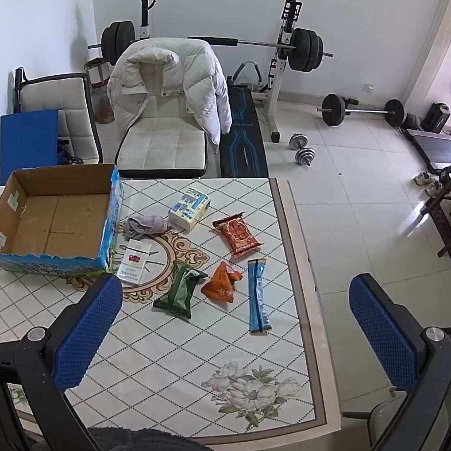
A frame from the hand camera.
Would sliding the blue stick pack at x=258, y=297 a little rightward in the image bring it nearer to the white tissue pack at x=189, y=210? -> No
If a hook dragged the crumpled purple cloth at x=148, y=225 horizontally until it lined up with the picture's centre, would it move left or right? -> Right
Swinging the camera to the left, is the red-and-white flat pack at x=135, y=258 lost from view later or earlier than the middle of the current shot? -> Later
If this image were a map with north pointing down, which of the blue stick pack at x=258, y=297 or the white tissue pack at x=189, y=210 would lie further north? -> The blue stick pack
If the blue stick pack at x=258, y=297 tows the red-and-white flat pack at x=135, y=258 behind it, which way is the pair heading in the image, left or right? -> Right
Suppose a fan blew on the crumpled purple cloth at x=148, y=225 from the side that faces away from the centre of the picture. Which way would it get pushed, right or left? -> Right
